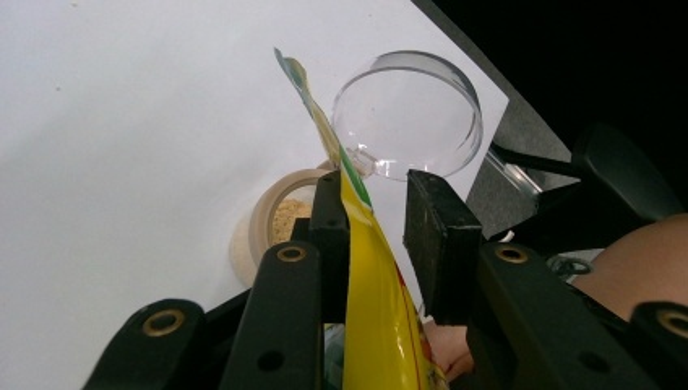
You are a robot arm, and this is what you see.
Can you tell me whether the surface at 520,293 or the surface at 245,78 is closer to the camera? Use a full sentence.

Checking the surface at 520,293 against the surface at 245,78, the one with less depth is the surface at 520,293.

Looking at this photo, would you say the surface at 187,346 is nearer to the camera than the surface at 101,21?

Yes

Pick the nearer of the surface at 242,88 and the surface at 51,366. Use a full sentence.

Looking at the surface at 242,88 and the surface at 51,366, what sits nearer the lens is the surface at 51,366.

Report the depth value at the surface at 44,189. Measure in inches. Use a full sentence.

Seen from the camera, the surface at 44,189 lies at a depth of 9.1 inches.

